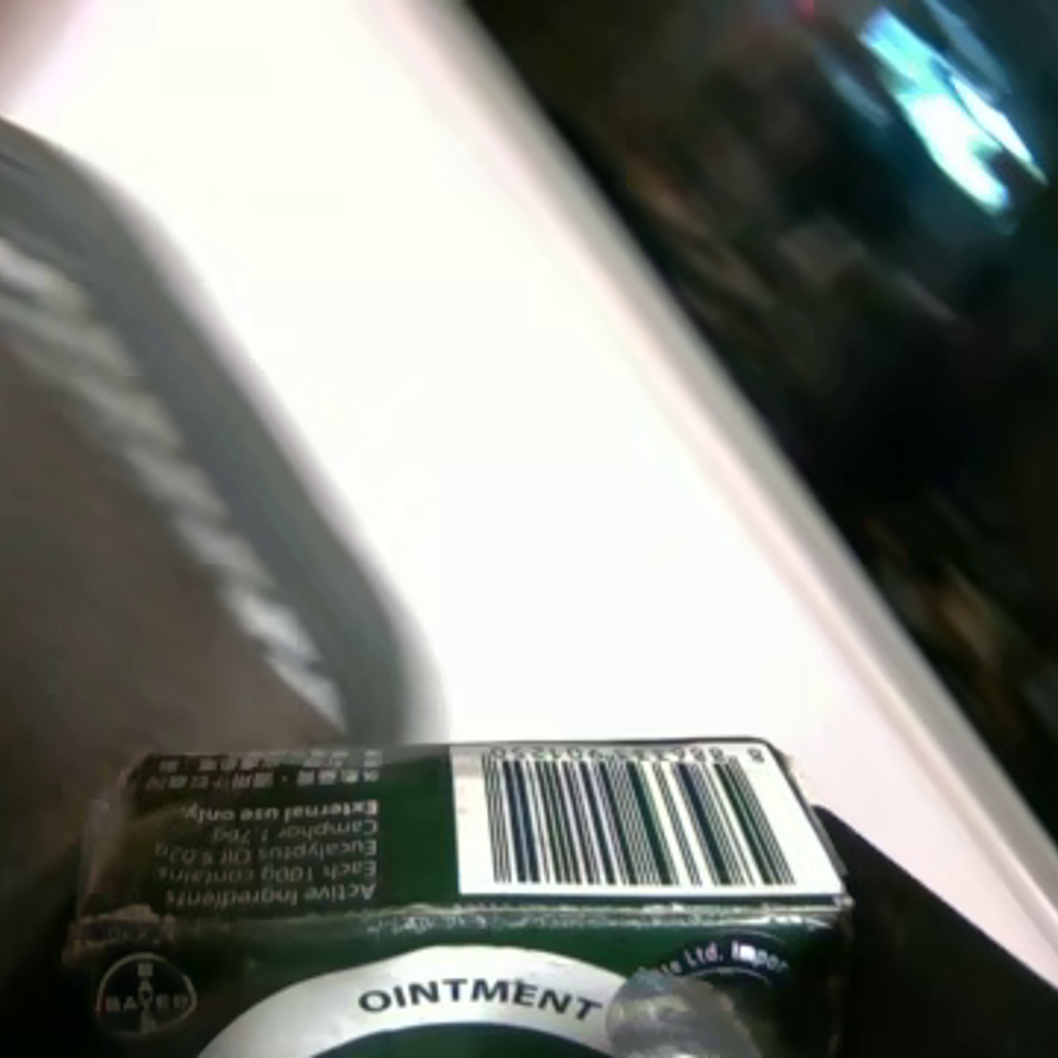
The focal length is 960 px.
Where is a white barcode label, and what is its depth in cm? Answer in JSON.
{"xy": [592, 821], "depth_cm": 7.4}
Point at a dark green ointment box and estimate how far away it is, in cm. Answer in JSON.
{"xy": [357, 900], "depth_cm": 6.7}
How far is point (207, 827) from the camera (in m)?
0.073
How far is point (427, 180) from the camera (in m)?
0.572
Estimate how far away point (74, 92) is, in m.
0.623
